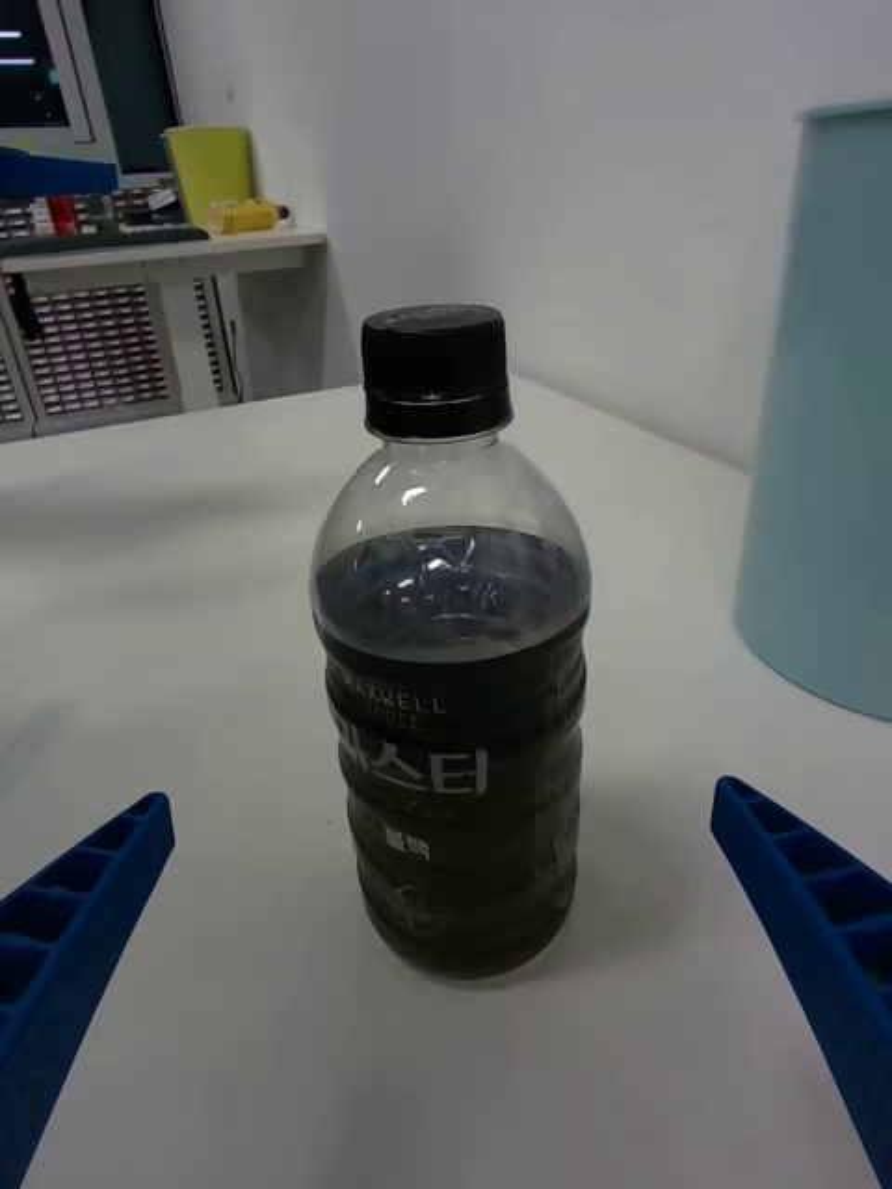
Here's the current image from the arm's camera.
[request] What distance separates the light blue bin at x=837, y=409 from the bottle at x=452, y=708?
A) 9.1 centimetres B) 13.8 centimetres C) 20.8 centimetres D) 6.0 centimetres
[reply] C
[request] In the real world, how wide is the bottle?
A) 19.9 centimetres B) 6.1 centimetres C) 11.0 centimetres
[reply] B
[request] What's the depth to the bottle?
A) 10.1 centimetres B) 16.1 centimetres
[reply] B
